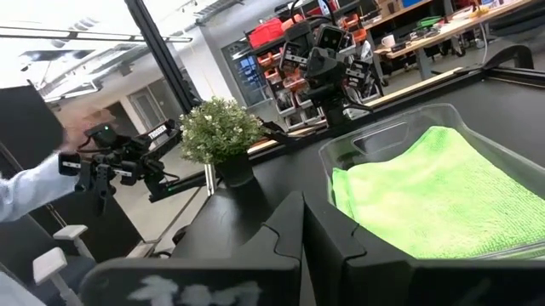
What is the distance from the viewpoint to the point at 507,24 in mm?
2757

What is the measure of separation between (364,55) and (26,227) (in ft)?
8.333

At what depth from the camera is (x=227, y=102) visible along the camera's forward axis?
63.3 centimetres

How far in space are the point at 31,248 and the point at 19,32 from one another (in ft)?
11.313

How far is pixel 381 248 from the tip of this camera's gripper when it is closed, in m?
0.049

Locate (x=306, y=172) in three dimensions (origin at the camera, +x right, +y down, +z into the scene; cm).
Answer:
(7.0, 3.8, 60.1)

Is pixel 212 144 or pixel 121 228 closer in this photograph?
pixel 212 144

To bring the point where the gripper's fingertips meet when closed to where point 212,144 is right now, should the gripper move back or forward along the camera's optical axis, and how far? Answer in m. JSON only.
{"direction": "forward", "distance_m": 0.479}

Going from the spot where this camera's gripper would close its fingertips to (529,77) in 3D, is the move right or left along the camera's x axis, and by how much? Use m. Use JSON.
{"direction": "right", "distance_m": 0.484}

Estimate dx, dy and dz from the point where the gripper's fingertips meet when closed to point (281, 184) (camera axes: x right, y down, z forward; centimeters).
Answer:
(0.6, 4.6, 48.5)

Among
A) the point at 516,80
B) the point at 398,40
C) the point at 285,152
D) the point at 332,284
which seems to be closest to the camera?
the point at 332,284

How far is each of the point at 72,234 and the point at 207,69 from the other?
4275 mm

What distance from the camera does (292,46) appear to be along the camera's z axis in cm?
55.6

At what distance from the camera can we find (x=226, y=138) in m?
0.586

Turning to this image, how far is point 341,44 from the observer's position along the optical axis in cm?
57.0

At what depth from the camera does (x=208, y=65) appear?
5250 mm

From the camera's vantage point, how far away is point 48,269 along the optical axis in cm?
109.6

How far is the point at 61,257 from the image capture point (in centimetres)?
114.7

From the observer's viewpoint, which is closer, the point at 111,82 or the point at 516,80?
the point at 516,80

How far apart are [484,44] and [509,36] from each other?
0.480 meters

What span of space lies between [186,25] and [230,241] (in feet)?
18.014

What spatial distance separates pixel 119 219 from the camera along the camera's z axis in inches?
107.53

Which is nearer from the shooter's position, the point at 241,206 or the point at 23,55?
the point at 241,206

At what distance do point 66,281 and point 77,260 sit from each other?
0.671 feet

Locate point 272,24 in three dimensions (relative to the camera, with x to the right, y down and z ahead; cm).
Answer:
(-1.5, -112.4, 237.2)

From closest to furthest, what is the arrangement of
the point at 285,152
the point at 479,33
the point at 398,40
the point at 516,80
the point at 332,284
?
the point at 332,284, the point at 516,80, the point at 285,152, the point at 398,40, the point at 479,33

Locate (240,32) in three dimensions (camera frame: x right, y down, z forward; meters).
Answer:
(-0.613, -2.251, 5.081)
